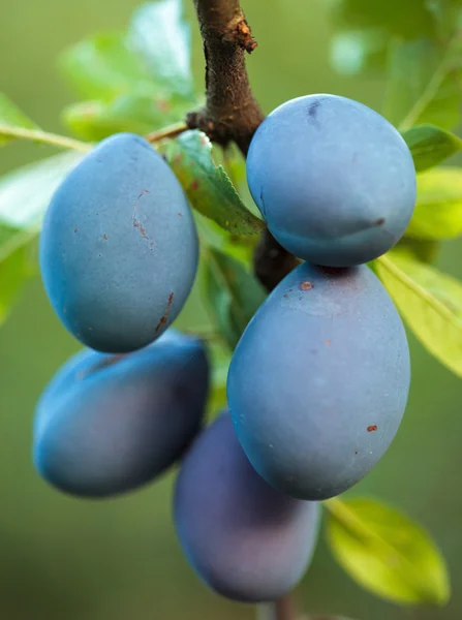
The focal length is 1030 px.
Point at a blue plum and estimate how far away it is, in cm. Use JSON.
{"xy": [320, 381], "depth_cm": 17.5}
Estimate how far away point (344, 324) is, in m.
0.177
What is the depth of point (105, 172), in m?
0.189
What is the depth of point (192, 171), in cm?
19.3
